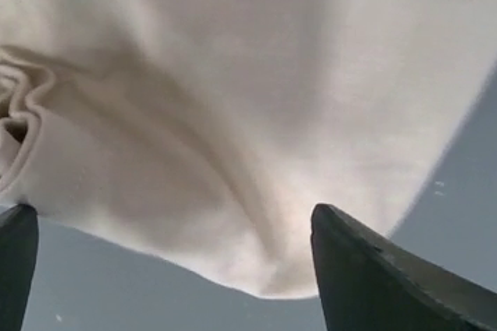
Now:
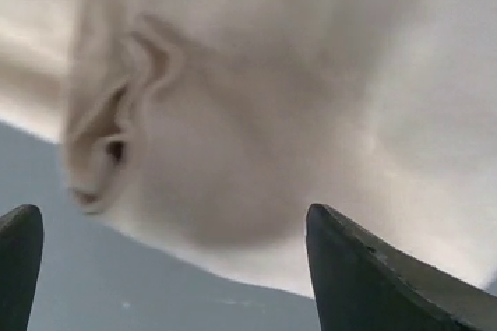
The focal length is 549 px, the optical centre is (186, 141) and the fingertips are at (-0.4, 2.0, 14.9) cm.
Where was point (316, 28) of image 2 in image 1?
[158, 39]
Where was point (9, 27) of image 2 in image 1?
out of view
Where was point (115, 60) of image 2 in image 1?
out of view
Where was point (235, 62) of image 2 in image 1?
[97, 74]
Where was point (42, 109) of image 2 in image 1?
out of view
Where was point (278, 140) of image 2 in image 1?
[157, 135]
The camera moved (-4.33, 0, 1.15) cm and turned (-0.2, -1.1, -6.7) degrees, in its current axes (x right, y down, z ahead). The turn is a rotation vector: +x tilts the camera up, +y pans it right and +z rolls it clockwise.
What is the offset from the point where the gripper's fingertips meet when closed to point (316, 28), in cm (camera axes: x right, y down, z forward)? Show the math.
Same point in image 1: (158, 39)
Lens distortion: small
With the camera's turn undone = (158, 39) rotated by (0.2, 1.1, 6.7) degrees = (181, 35)
Parallax in x = 181 - 316 = -135 px
Pixels from centre = 181 - 186 = -5 px
Depth = (focal length * move right - pixels from centre * move ahead) / parallax = (549 * (-4.33) - (-5) * 1.15) / (-135) = (-2377.17 - (-5.75)) / (-135) = -2371.42 / (-135) = 17.6 cm
Right of the camera = (x - centre x) * depth / focal length = (316 - 186) * 17.6 / 549 = 4.2 cm
Down from the camera = (y - centre y) * depth / focal length = (28 - 141) * 17.6 / 549 = -3.6 cm
Offset = (right, down, depth) - fingertips = (4.2, -3.6, 17.6) - (-0.4, 2.0, 14.9) = (4.6, -5.6, 2.7) cm
Between the fingers? no
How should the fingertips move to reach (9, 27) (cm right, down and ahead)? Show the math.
Same point in image 1: out of view, so can't triangulate
Depth by eye ~ 18.5 cm
Right of the camera = (x - centre x) * depth / focal length = (9 - 186) * 18.5 / 549 = -6.0 cm
Down from the camera = (y - centre y) * depth / focal length = (27 - 141) * 18.5 / 549 = -3.8 cm
Offset = (right, down, depth) - fingertips = (-6.0, -3.8, 18.5) - (-0.4, 2.0, 14.9) = (-5.6, -5.8, 3.6) cm
Between the fingers? no
